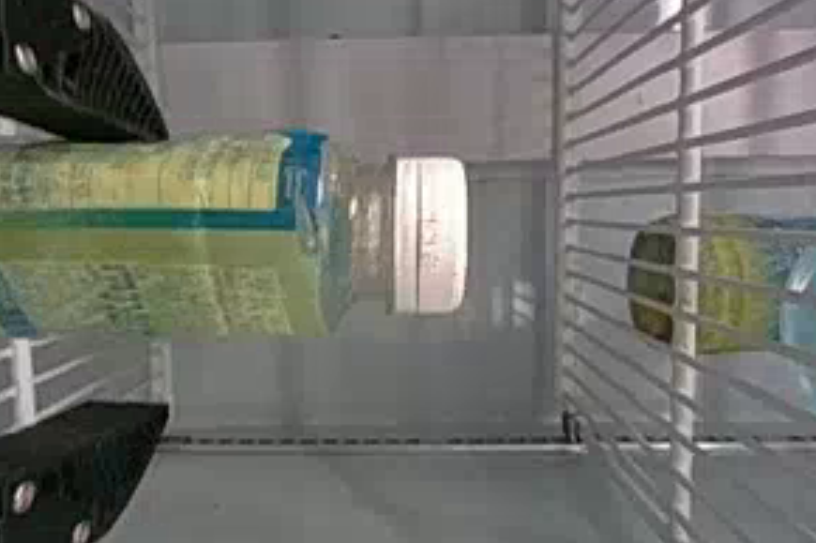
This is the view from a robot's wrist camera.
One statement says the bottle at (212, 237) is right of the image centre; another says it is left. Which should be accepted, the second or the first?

the second

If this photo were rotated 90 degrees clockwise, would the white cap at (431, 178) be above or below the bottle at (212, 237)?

below

